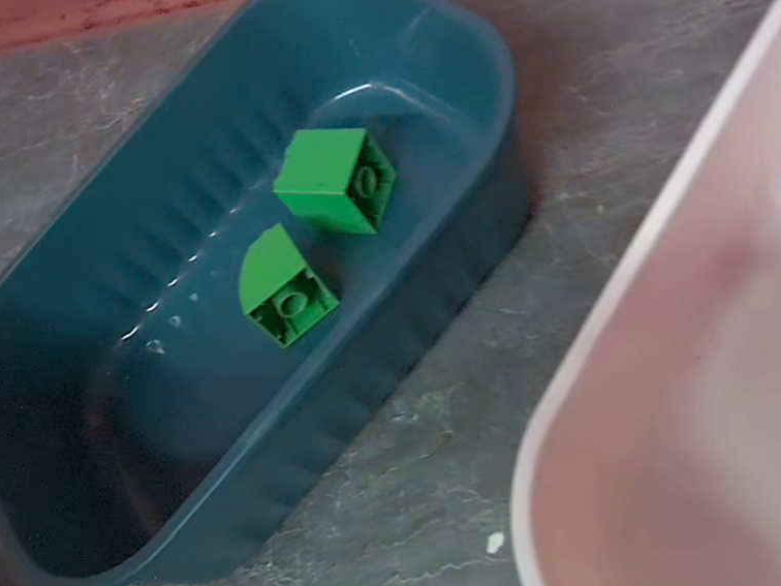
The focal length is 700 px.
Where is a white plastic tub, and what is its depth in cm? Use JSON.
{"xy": [649, 258], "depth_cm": 19.6}
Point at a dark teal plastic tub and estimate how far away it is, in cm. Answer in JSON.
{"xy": [67, 419], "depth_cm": 32.3}
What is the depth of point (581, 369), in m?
0.188
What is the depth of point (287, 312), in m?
0.299
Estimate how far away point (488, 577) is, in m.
0.242
